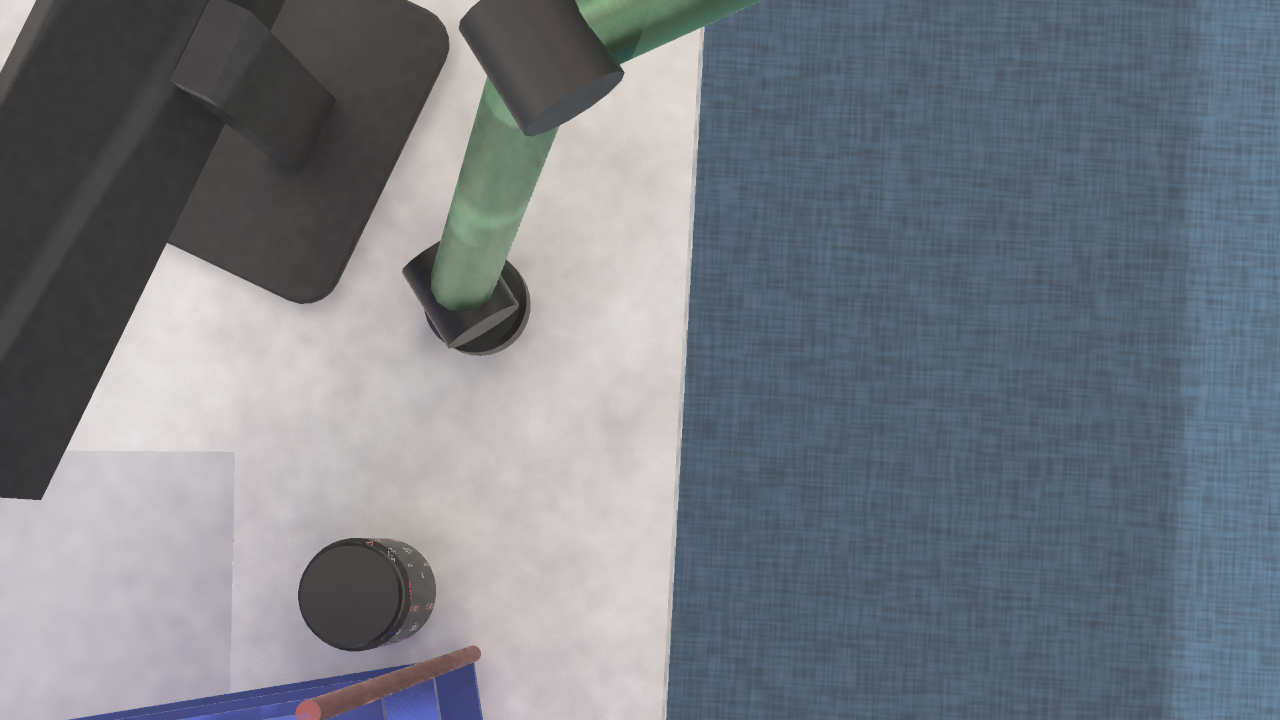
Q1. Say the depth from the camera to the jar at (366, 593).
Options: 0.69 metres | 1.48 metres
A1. 1.48 metres

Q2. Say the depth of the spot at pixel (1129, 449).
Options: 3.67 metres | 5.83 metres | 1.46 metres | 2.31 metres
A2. 2.31 metres

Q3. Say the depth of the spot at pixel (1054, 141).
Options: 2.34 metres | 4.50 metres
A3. 2.34 metres

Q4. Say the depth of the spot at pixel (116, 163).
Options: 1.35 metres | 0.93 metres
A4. 1.35 metres

